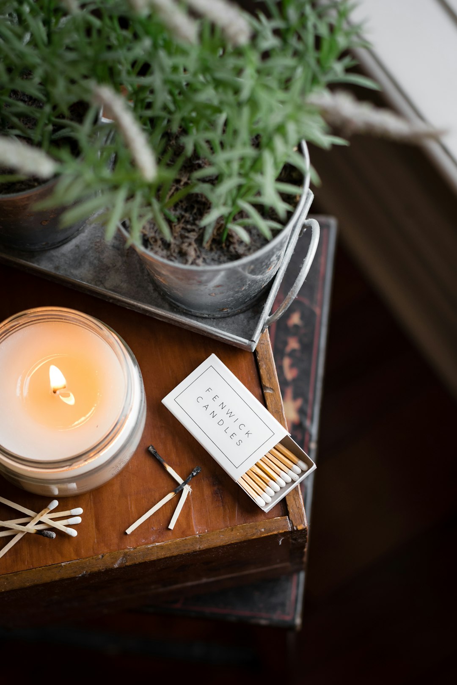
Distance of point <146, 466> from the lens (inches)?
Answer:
Estimated at 21.1 inches.
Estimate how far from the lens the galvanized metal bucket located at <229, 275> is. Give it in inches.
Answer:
It's roughly 18.2 inches from the lens.
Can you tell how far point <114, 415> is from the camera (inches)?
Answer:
I'd estimate 19.3 inches.
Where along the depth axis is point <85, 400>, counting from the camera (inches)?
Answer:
I'd say 19.9 inches.
